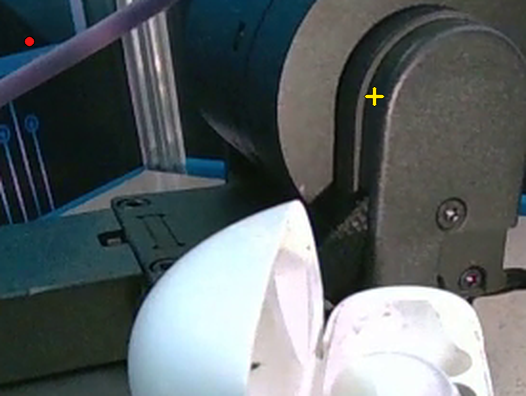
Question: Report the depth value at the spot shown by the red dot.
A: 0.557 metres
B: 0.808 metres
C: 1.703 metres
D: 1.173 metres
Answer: B

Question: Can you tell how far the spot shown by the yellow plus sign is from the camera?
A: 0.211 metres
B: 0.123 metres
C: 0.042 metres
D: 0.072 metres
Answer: B

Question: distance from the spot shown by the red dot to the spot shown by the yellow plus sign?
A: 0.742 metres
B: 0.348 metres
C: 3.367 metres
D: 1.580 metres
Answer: A

